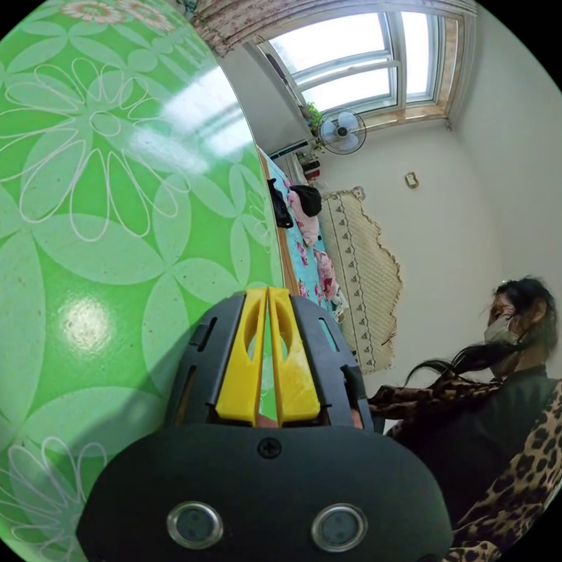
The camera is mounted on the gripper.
Between the spot at (271, 253) and the spot at (343, 295), which is at greater depth? Return JSON. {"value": "spot at (343, 295)"}
Between the spot at (167, 213) and the spot at (396, 146), which is at greater depth? Return JSON. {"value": "spot at (396, 146)"}
Distance from the spot at (345, 285) to the spot at (384, 340), in feet? Return JSON. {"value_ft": 2.7}
Estimate the real-world distance between the spot at (167, 213) and the spot at (271, 253). [feet] Return JSON. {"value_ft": 0.7}
